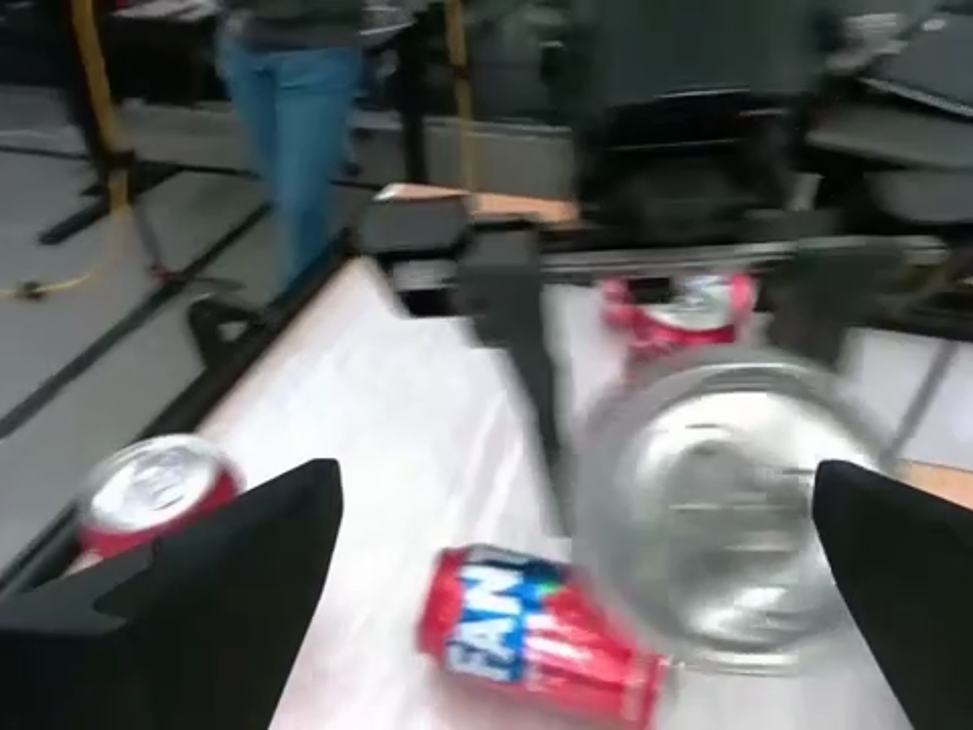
**Suppose you drive the end effector forward by 0.28 m. Would you still come up short of the red can located at (513, 631)?
A) Yes
B) No**
B

**Estimate the sideways and vertical offset of the red can located at (513, 631) from the gripper's line of sight.
A) 0.01 m to the left, 0.16 m up
B) 0.01 m to the left, 0.16 m down**
B

